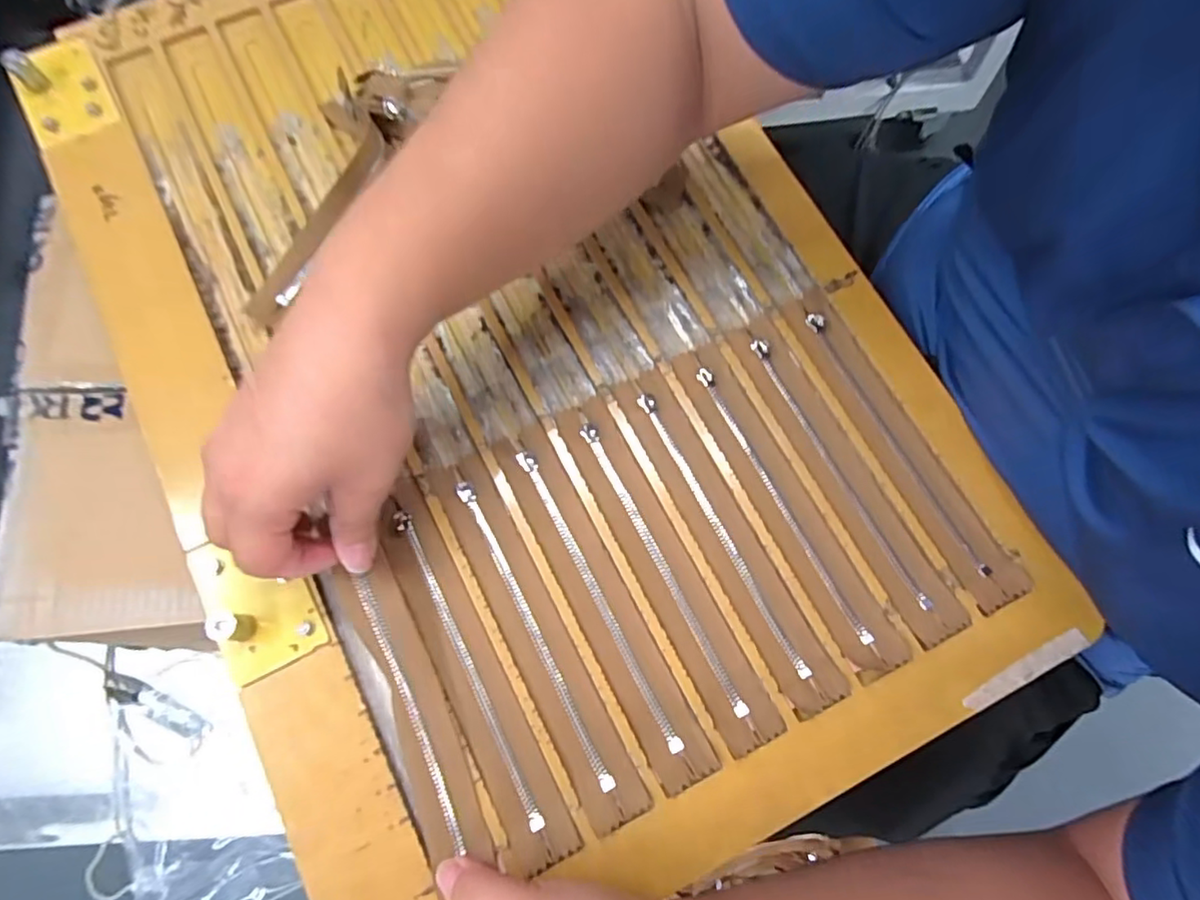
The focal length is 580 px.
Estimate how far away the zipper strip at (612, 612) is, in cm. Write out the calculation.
Opposite edges: (518, 452), (694, 781)
True size ~ 21.4 cm
Apparent size = sqrt((694 - 518)**2 + (781 - 452)**2) = 373 px
Depth = focal length * true size / apparent size = 580 * 21.4 / 373 = 33.3 cm
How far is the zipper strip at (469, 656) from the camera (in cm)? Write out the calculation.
Opposite edges: (390, 500), (555, 863)
True size ~ 22.1 cm
Apparent size = sqrt((555 - 390)**2 + (863 - 500)**2) = 399 px
Depth = focal length * true size / apparent size = 580 * 22.1 / 399 = 32.1 cm
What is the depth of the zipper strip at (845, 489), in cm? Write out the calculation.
Opposite edges: (749, 344), (949, 637)
True size ~ 21.5 cm
Apparent size = sqrt((949 - 749)**2 + (637 - 344)**2) = 355 px
Depth = focal length * true size / apparent size = 580 * 21.5 / 355 = 35.1 cm
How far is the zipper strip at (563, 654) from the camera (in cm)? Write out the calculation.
Opposite edges: (444, 476), (650, 809)
True size ~ 22.2 cm
Apparent size = sqrt((650 - 444)**2 + (809 - 476)**2) = 392 px
Depth = focal length * true size / apparent size = 580 * 22.2 / 392 = 32.8 cm
